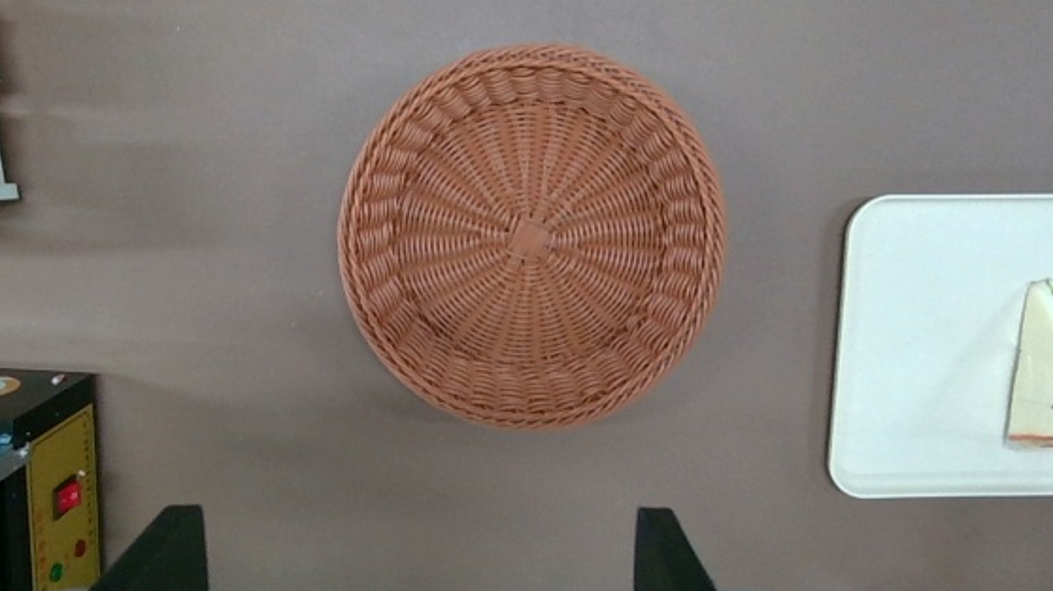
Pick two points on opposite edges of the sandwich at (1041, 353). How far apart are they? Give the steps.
Actual size ≈ 15.0 cm
Opposite edges: (1041, 280), (1041, 446)
Apparent size = 446 − 280 = 166 px
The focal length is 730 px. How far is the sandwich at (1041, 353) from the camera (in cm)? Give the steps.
Depth = focal length × actual size ÷ apparent size = 730 × 15.0 ÷ 166 = 66.0 cm
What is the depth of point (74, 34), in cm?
58.2
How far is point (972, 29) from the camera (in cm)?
58.5
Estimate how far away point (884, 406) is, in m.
0.64
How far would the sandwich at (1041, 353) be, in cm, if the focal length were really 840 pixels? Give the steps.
Depth = focal length × actual size ÷ apparent size = 840 × 15.0 ÷ 166 = 75.9 cm
